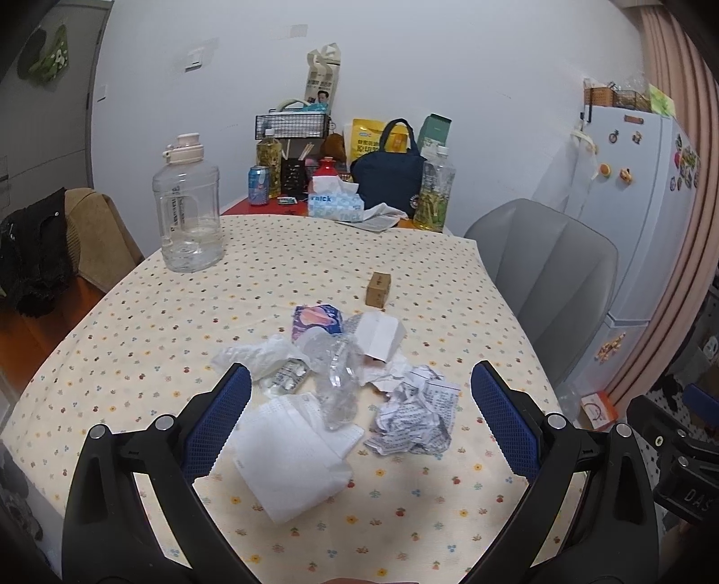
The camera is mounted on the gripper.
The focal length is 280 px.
Measured from the camera, pixel (345, 103) is 91 cm away.
The z-distance from the camera to pixel (227, 218) is 65 cm.
From the viewpoint of this photo, pixel (503, 246) is 72 cm away.
The front-to-back separation from pixel (319, 424) back to pixel (165, 330) is 8 cm.
Depth comparison of pixel (539, 395) and pixel (298, 450): the farther is pixel (539, 395).
